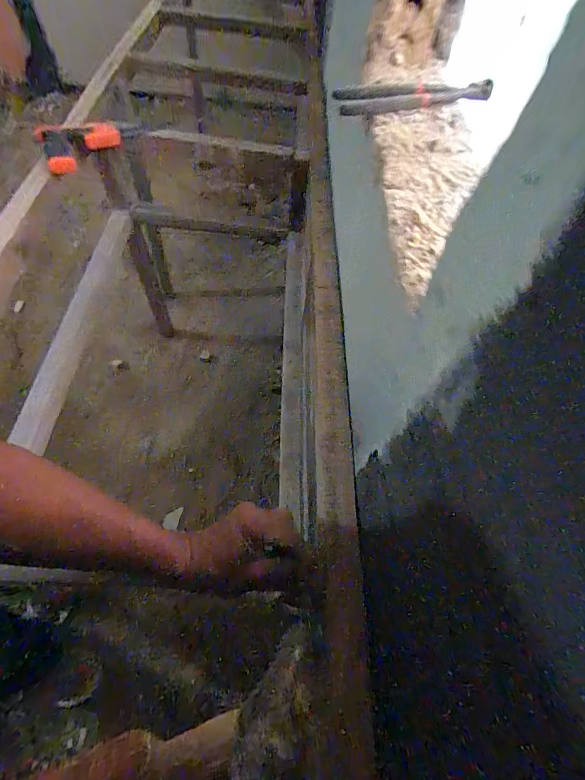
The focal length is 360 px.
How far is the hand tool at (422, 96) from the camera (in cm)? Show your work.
Edges: (338, 103), (493, 86)
True size across the view ≈ 21.3 cm
Size in pixels = sqrt((493 - 338)^2 + (103 - 86)^2) = 156 px
Distance = focal length * true size / size in pixels = 360 * 21.3 / 156 = 49.2 cm
